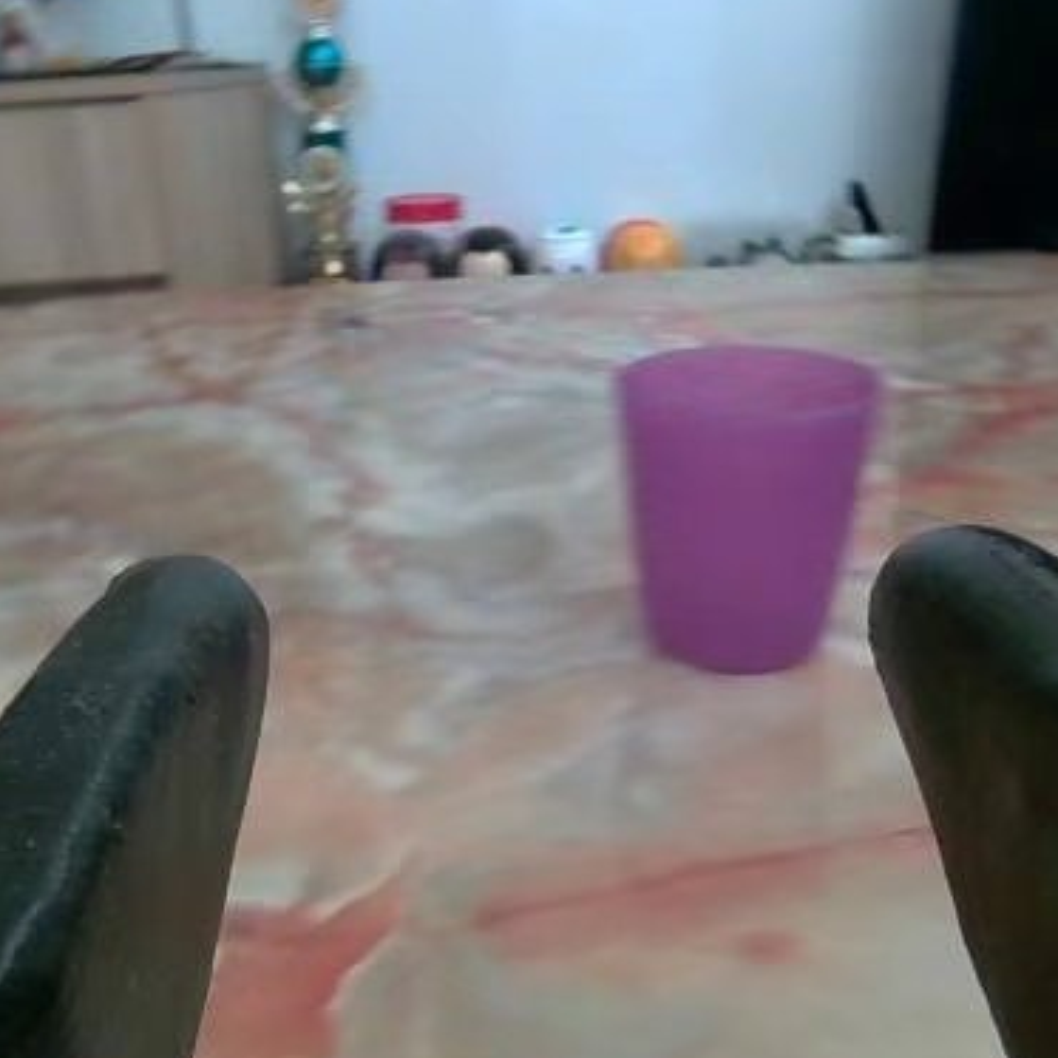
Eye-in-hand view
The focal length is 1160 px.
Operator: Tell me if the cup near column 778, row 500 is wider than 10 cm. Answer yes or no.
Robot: No
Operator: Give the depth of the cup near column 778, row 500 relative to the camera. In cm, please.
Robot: 30.0 cm
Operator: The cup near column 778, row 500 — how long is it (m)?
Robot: 0.096 m
